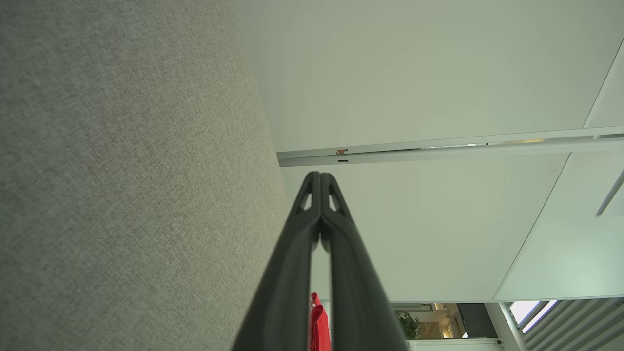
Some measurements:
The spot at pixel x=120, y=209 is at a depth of 13.7 centimeters.
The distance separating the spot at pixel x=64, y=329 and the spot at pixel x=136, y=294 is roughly 3.9 centimeters.
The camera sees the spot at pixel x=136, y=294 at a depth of 14.6 centimeters.
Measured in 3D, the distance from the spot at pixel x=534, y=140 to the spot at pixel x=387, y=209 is 48.4 centimeters.
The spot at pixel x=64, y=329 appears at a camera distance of 10.8 centimeters.
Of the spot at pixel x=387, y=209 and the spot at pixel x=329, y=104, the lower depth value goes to the spot at pixel x=329, y=104.
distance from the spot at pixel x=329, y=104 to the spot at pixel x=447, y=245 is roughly 76.5 centimeters
